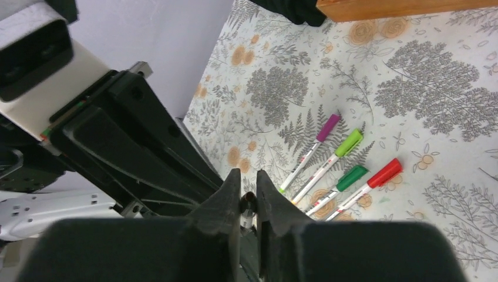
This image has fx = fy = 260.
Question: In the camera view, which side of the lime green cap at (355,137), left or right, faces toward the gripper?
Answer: left

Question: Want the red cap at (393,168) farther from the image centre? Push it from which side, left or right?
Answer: left

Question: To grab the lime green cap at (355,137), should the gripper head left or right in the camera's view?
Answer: right

